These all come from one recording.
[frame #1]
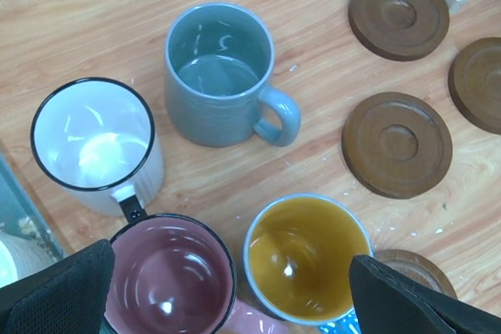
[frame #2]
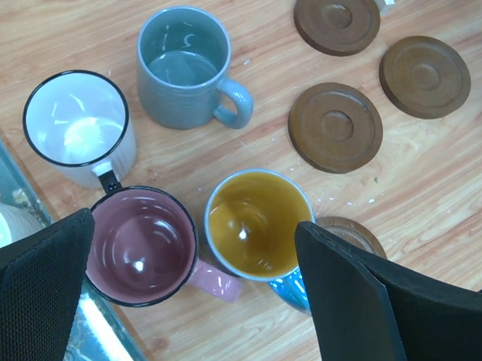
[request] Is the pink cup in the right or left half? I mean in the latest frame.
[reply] Left
